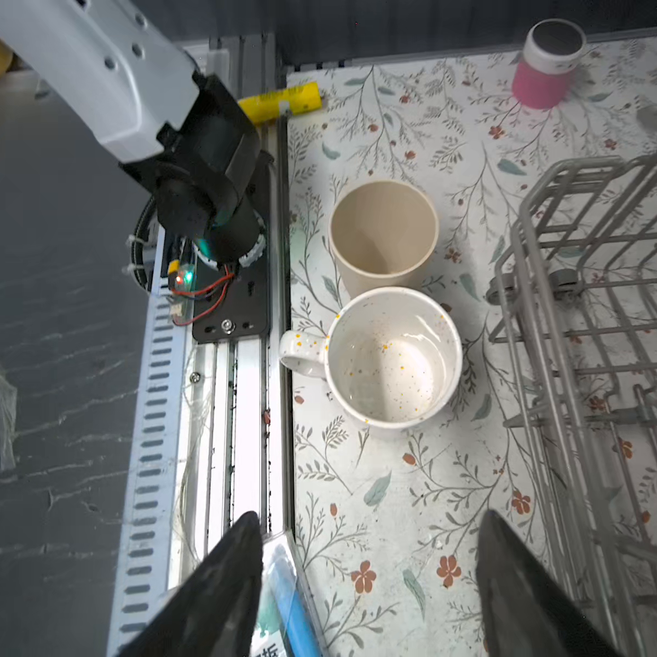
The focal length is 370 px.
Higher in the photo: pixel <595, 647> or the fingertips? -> the fingertips
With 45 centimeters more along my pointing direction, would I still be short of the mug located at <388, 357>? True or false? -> false
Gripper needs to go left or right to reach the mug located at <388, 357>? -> right
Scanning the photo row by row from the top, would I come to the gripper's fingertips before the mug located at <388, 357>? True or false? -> false
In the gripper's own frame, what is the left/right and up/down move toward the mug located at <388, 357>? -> right 1.9 centimeters and down 8.7 centimeters
